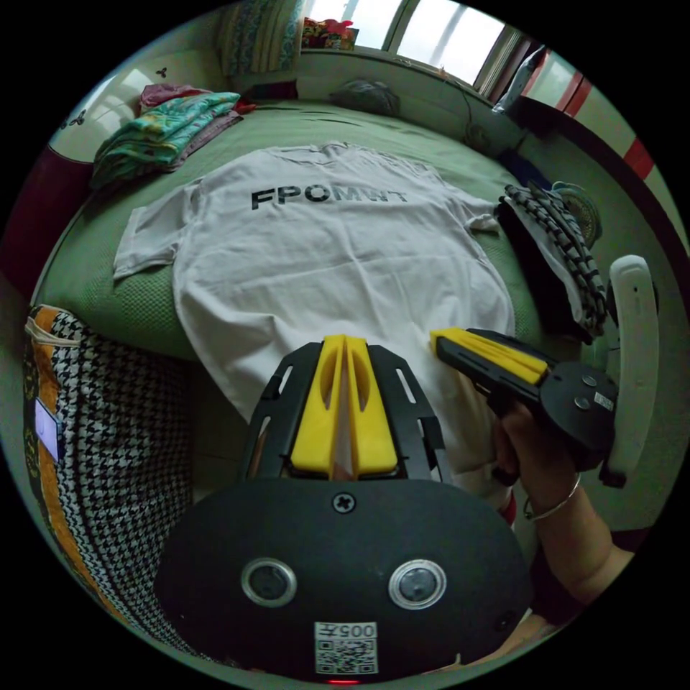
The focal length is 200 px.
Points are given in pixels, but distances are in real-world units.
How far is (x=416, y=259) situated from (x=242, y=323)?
9.94 inches

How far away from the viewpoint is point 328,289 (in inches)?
9.53

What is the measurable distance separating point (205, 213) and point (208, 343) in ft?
0.731

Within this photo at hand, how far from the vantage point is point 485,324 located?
27.0cm

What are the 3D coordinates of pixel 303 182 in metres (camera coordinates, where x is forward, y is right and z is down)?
(0.273, -0.078, -0.293)

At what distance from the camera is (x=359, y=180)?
0.305 m

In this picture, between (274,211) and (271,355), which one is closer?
(271,355)

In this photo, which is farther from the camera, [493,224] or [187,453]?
[187,453]

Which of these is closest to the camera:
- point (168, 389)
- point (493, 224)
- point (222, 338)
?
point (222, 338)

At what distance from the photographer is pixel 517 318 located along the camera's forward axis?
0.289m

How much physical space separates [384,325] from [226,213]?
29.9cm

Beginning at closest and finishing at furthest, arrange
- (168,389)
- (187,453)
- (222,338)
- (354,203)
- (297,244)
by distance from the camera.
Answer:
(222,338), (297,244), (354,203), (168,389), (187,453)

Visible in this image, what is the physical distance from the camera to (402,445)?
0.067 m

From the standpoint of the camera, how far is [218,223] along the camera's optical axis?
0.766 feet

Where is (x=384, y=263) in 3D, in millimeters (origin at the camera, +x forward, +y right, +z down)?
(262, 49, -121)

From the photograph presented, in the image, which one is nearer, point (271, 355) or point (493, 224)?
point (271, 355)

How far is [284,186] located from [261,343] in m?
0.274

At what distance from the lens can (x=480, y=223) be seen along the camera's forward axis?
32.6 centimetres

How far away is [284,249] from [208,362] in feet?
0.580

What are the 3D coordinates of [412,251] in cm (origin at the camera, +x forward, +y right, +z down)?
(27.6, 9.6, -15.1)

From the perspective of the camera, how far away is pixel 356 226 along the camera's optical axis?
270mm

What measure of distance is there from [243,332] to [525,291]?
0.513 m

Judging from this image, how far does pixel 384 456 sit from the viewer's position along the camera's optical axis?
0.212 feet
